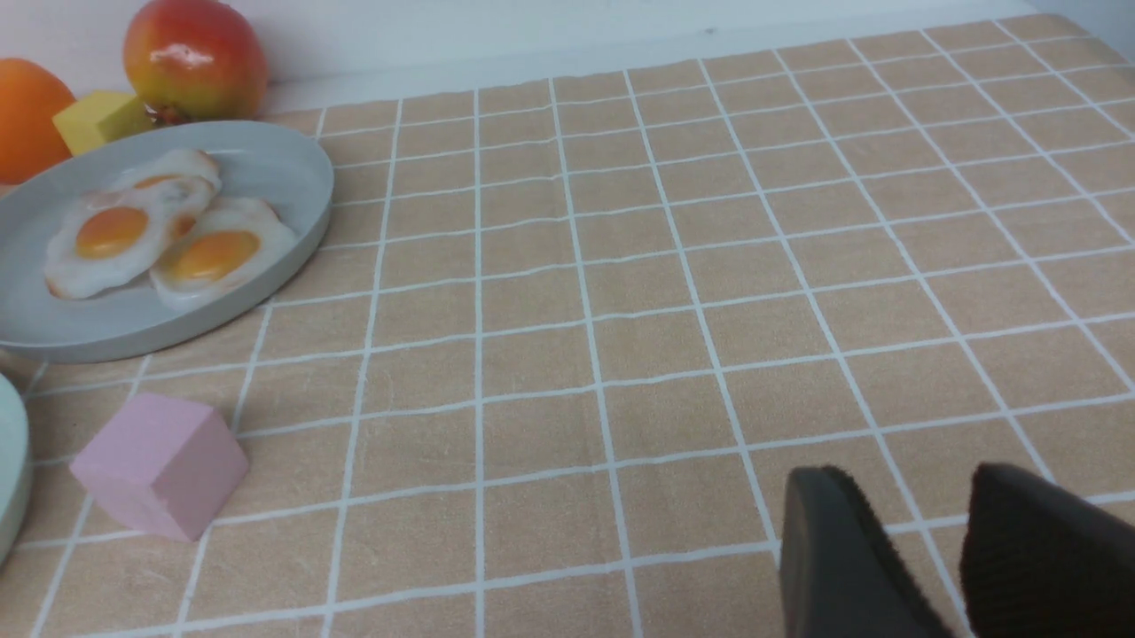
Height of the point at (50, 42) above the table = 1.7 inches
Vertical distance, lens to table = 9.2 inches
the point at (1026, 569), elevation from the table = 5.5 inches
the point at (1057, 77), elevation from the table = 0.0 inches
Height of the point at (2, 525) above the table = 0.7 inches
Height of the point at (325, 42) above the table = 0.8 inches
